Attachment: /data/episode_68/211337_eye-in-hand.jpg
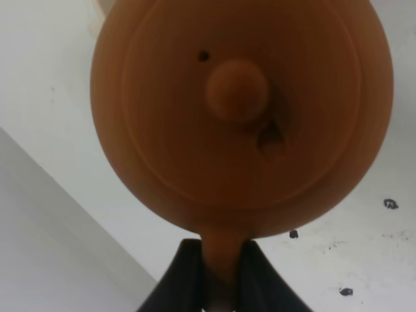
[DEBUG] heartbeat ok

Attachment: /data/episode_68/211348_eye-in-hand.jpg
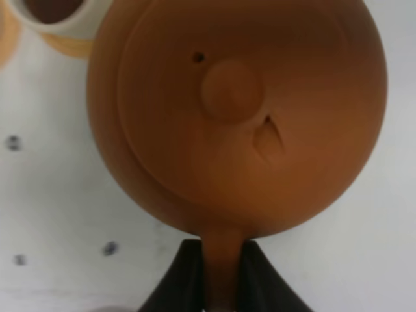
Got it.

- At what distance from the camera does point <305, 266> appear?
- approximately 20.9 centimetres
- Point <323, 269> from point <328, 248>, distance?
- approximately 1.2 centimetres
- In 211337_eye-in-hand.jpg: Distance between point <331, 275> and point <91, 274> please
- approximately 25.2 centimetres
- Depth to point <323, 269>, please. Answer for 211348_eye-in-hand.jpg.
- approximately 20.7 centimetres
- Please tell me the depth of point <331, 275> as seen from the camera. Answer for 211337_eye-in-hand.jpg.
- approximately 26.6 centimetres
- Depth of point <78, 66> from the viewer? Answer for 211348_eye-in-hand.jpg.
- approximately 22.1 centimetres
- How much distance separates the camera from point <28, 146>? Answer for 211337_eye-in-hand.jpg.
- approximately 37.0 centimetres
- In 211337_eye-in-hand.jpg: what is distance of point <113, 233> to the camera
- approximately 39.5 centimetres
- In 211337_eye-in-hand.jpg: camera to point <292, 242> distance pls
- approximately 26.5 centimetres
